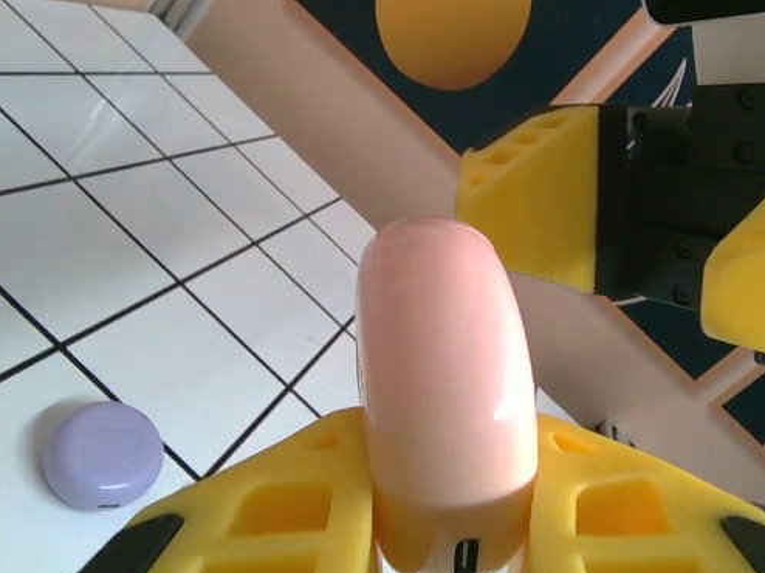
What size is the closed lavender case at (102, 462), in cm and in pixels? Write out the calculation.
Real size ~ 4.6 cm
Opposite edges: (102, 401), (102, 508)
Size in pixels = 508 - 401 = 107 px
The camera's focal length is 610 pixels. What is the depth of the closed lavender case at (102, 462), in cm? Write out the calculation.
Distance = focal length * real size / size in pixels = 610 * 4.6 / 107 = 26.2 cm
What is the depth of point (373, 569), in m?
0.062
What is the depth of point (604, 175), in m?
0.187
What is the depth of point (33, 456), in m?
0.263
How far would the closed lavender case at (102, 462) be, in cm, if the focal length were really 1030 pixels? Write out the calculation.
Distance = focal length * real size / size in pixels = 1030 * 4.6 / 107 = 44.3 cm
